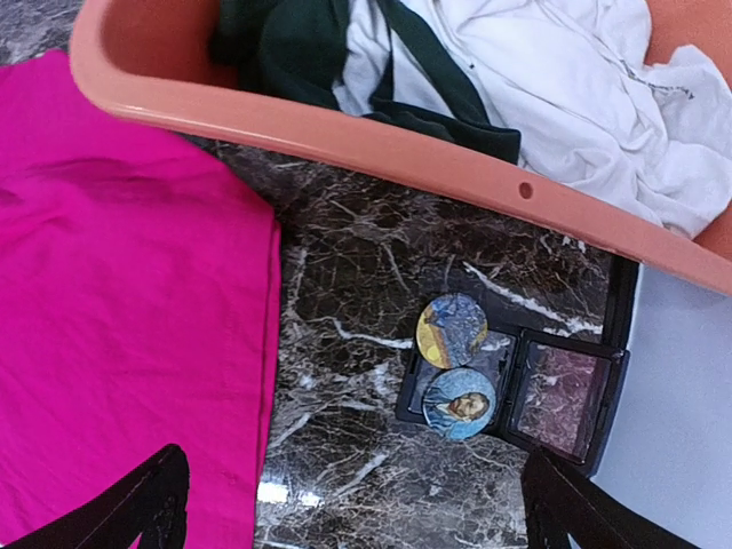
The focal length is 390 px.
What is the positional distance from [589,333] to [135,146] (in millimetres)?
321

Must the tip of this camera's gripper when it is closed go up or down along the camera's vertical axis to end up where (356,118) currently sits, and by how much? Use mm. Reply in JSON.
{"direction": "up", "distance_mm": 102}

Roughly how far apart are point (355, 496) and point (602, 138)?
264mm

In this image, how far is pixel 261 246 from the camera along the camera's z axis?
194 mm

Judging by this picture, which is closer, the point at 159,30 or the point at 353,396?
the point at 159,30

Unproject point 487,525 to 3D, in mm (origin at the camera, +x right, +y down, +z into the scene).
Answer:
(94, 177, 228)

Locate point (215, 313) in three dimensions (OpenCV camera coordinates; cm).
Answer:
(-8.0, 2.2, 21.5)

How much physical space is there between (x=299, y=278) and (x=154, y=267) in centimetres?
8.5

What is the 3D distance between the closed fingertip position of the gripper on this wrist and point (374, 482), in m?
0.151

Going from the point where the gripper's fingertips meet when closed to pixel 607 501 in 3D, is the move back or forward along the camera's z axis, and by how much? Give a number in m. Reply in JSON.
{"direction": "back", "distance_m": 0.033}

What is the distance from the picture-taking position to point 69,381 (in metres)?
0.205

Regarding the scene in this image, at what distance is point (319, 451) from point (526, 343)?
0.140m

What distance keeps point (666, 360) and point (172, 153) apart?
1.227 ft

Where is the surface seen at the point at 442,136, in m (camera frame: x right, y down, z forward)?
(0.040, -0.064, 0.170)

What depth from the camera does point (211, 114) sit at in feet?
0.381

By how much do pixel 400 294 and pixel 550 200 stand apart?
4.62 inches

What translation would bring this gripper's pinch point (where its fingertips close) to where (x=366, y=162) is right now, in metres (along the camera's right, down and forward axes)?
(0.003, -0.087, 0.026)

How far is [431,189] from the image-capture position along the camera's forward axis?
0.405 ft

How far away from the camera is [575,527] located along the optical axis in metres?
0.064

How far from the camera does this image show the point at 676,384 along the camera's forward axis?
217 millimetres

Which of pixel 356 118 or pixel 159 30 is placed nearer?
pixel 356 118

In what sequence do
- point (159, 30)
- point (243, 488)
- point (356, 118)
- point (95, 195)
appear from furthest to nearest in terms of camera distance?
1. point (243, 488)
2. point (95, 195)
3. point (159, 30)
4. point (356, 118)

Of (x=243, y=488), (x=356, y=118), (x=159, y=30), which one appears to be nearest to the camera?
(x=356, y=118)

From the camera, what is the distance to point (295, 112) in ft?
0.386

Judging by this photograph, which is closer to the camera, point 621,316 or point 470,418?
point 470,418

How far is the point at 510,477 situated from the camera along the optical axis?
230 mm

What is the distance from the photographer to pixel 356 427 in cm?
22.3
